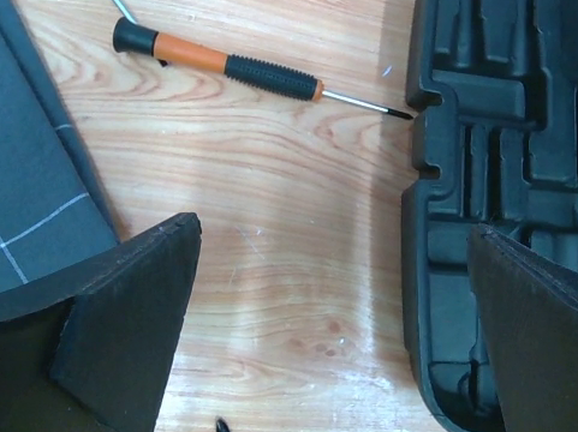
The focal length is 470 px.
Which side edge, left or right, could the black tool case located at (536,145) reach with the shorter sideways trip?
Options: right | left
=> right
If you stood beside the camera facing the same way as the lens, which side is the black tool case located at (536,145) on, right or left?
Options: right | left
=> right
